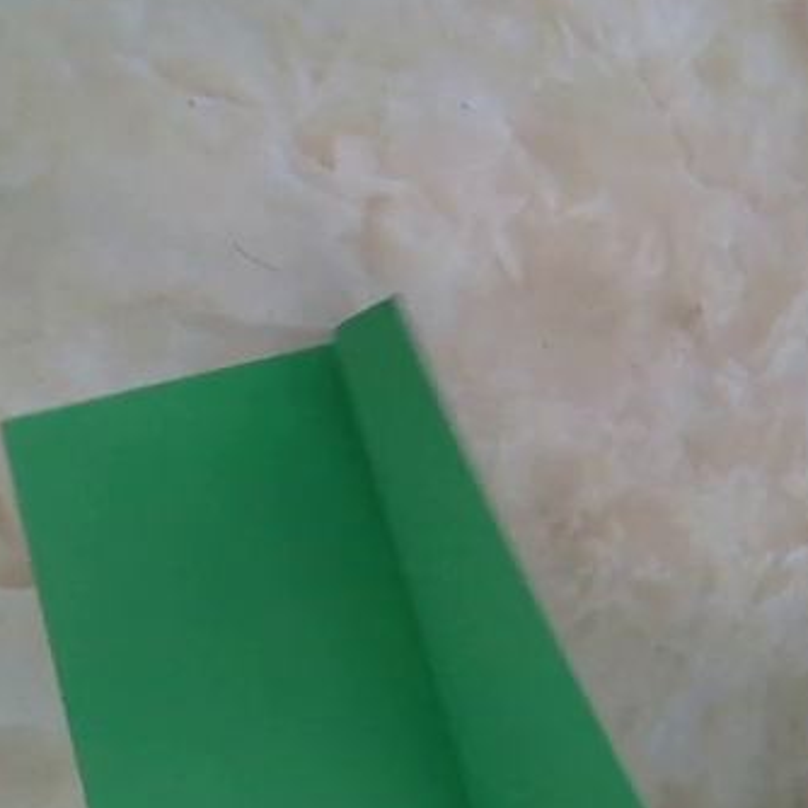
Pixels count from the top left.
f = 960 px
Q1. Please state the horizontal and vertical adjustment that aligns the gripper's axis with the thin bright green paper sheet at [339, 743].
A1. 0.7 inches left and 4.8 inches down

Q2. What's the range from the camera to the thin bright green paper sheet at [339, 743]?
A2. 9.7 inches

